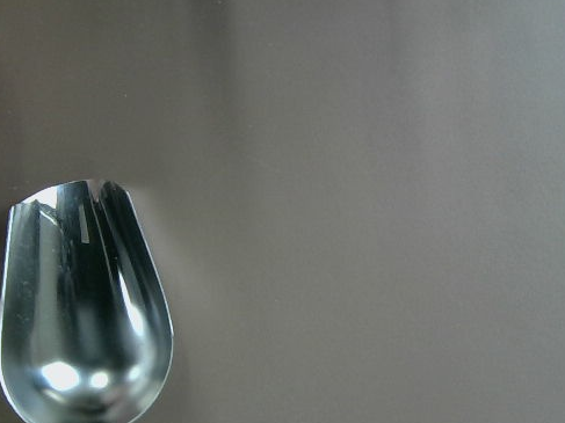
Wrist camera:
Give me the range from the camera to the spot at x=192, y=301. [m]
0.34 meters
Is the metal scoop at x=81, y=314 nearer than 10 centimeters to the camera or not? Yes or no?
No
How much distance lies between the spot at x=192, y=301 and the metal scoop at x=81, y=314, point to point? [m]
0.06 meters
